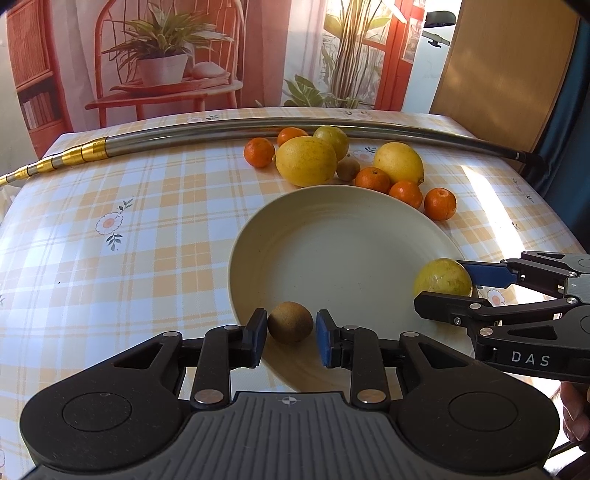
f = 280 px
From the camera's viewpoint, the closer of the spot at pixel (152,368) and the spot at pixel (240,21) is the spot at pixel (152,368).
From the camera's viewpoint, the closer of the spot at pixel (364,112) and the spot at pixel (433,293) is the spot at pixel (433,293).
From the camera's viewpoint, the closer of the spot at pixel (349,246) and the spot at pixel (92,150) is the spot at pixel (349,246).
